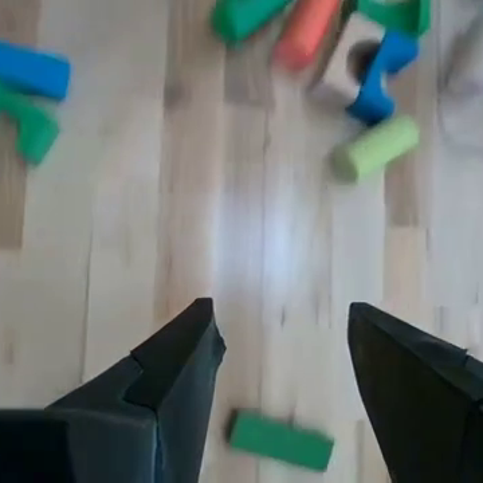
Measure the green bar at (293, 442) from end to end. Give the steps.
Physical size ~ 7.8 cm
Opposite edges: (227, 425), (332, 453)
Size in pixels = sqrt((332 - 227)**2 + (453 - 425)**2) = 109 px
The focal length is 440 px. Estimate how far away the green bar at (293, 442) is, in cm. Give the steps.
Distance = focal length * physical size / size in pixels = 440 * 7.8 / 109 = 31.5 cm
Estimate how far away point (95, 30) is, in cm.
30.7
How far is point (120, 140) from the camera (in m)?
0.305
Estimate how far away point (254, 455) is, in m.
0.308
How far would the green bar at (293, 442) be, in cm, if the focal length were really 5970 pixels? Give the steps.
Distance = focal length * physical size / size in pixels = 5970 * 7.8 / 109 = 427.2 cm
